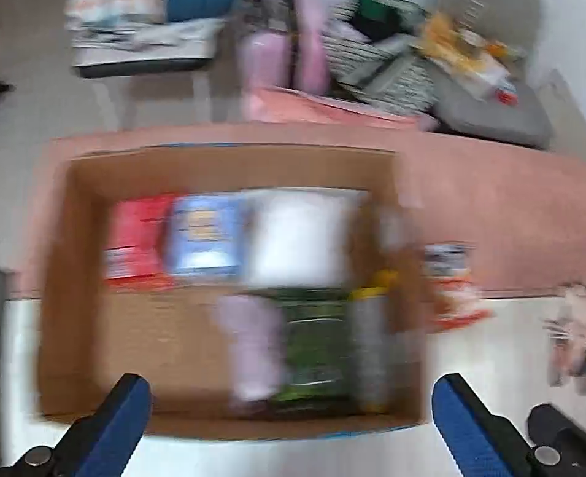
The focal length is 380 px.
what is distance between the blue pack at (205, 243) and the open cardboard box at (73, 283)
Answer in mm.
About 146 mm

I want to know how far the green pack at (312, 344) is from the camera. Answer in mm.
About 332 mm

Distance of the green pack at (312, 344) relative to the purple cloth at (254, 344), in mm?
About 54 mm

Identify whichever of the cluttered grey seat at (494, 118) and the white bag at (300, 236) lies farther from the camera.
The cluttered grey seat

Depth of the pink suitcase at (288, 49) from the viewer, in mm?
About 903 mm

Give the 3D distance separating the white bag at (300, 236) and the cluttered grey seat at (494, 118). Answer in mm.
About 877 mm

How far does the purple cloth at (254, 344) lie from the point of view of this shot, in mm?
About 340 mm

